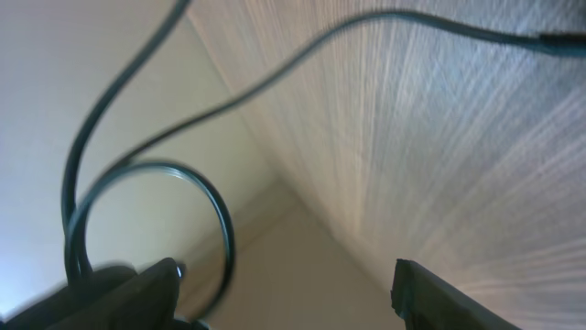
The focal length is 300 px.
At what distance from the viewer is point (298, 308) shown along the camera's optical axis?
0.838 meters

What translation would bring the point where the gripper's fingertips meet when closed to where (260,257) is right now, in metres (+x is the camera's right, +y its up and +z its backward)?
(-0.092, -0.255, -0.833)

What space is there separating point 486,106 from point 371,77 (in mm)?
73

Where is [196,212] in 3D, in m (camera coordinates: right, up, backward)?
(-0.271, -0.139, -0.860)

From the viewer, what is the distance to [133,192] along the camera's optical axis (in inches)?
26.07

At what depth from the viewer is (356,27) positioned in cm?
16.6

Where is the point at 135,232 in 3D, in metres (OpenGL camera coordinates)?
(-0.393, -0.173, -0.753)

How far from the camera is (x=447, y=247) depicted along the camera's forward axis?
0.269 meters

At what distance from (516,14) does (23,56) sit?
516 mm

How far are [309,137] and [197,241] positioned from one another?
0.723 meters

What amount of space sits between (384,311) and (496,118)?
0.785 meters

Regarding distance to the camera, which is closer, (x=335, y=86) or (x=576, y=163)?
(x=576, y=163)

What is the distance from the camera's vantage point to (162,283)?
0.270 ft

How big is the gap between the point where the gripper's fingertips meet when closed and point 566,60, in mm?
112

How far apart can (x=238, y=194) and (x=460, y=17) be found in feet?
2.834

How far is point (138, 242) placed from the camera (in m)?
0.782

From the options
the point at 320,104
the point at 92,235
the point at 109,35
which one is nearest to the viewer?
the point at 320,104

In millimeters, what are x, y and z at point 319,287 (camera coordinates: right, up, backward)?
(83, -351, -846)

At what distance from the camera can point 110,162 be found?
1.869ft

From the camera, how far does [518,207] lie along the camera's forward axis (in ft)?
0.518

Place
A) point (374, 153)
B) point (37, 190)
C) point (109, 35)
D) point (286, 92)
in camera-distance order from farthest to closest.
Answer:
point (37, 190), point (109, 35), point (286, 92), point (374, 153)

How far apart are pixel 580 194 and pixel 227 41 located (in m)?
0.385

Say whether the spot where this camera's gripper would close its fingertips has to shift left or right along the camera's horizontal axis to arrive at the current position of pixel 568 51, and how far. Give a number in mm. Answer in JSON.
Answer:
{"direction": "right", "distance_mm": 87}

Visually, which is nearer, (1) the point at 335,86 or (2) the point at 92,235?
(1) the point at 335,86

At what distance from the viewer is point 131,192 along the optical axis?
65.8 centimetres

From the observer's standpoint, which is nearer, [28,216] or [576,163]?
[576,163]

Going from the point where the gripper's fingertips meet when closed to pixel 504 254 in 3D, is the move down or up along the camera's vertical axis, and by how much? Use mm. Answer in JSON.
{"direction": "down", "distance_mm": 26}
